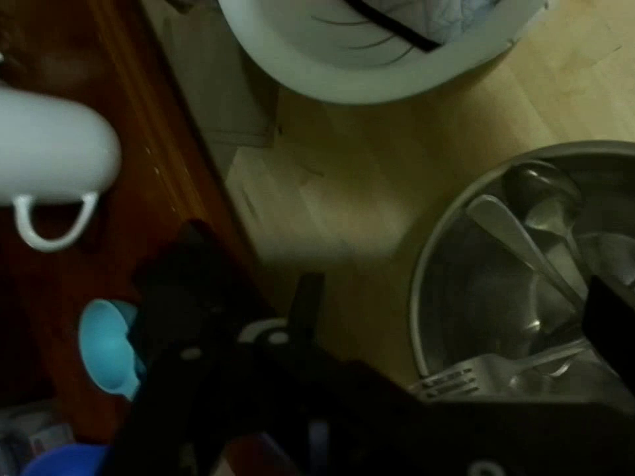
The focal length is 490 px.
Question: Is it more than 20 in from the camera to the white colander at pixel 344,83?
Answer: Nope.

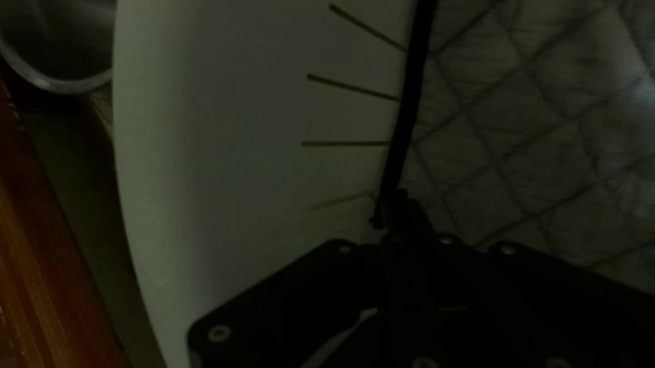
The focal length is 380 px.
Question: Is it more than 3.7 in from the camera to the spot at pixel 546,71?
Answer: Yep.

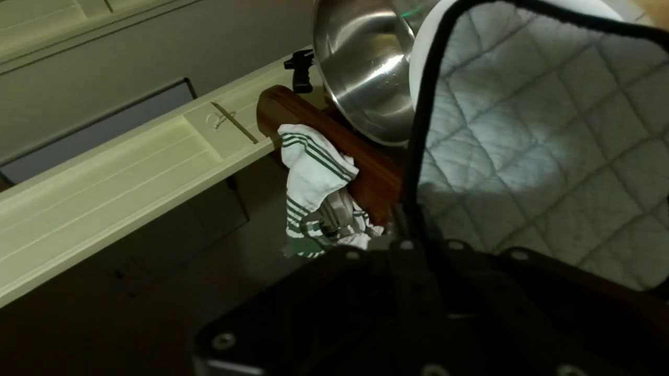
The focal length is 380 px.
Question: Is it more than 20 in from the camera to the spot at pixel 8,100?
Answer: Yep.

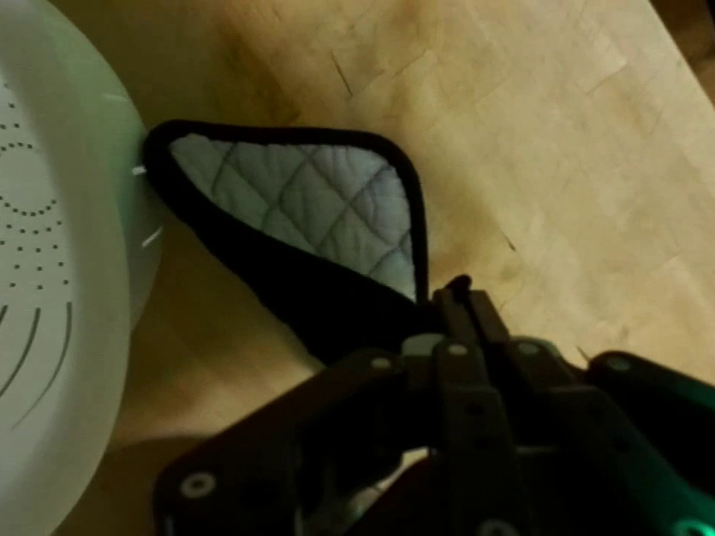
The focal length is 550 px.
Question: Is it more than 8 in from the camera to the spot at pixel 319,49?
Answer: Yep.

